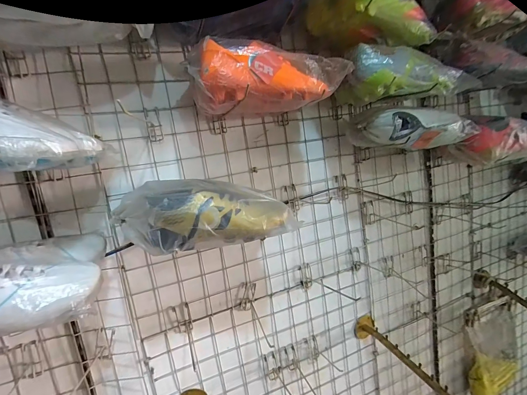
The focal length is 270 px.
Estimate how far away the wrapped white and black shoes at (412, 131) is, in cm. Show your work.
Edges: (346, 124), (478, 132)
Physical span ~ 30.2 cm
Span in the image = sqrt((478 - 346)**2 + (132 - 124)**2) = 132 px
Distance = focal length * physical span / span in the image = 270 * 30.2 / 132 = 61.8 cm
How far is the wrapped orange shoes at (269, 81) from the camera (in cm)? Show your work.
Edges: (187, 55), (352, 70)
Physical span ~ 30.0 cm
Span in the image = sqrt((352 - 187)**2 + (70 - 55)**2) = 166 px
Distance = focal length * physical span / span in the image = 270 * 30.0 / 166 = 48.8 cm
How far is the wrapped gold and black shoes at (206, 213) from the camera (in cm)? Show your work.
Edges: (114, 223), (281, 202)
Physical span ~ 29.4 cm
Span in the image = sqrt((281 - 114)**2 + (223 - 202)**2) = 168 px
Distance = focal length * physical span / span in the image = 270 * 29.4 / 168 = 47.2 cm
